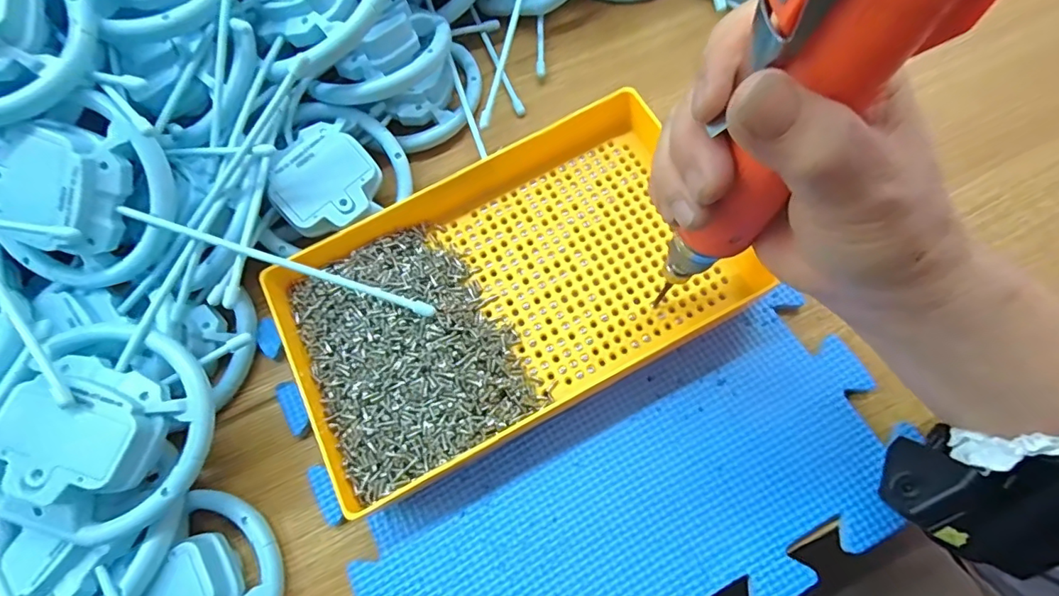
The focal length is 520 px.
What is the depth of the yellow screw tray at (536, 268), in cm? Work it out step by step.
Edges: (326, 470), (752, 254)
Actual size ≈ 27.1 cm
Size in pixels = sqrt((752 - 326)^2 + (470 - 254)^2) = 478 px
Distance from the camera = focal length * actual size / size in pixels = 520 * 27.1 / 478 = 29.5 cm
